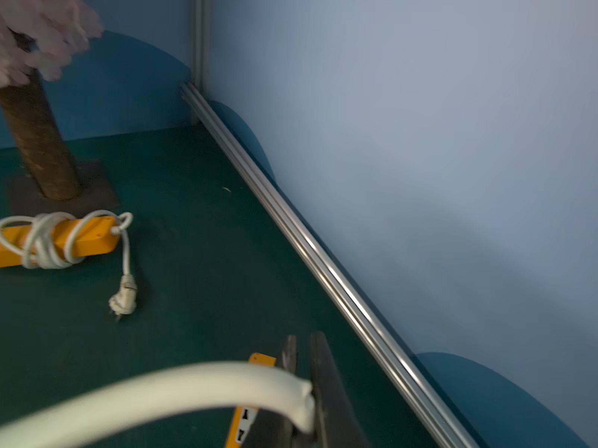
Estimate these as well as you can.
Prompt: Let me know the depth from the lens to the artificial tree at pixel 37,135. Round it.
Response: 38 cm

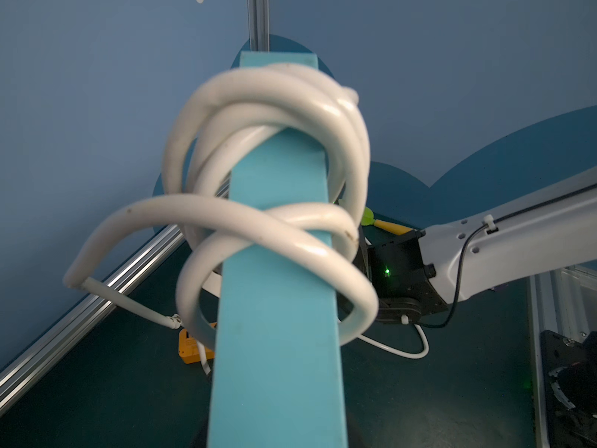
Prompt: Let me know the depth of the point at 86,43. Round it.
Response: 30 cm

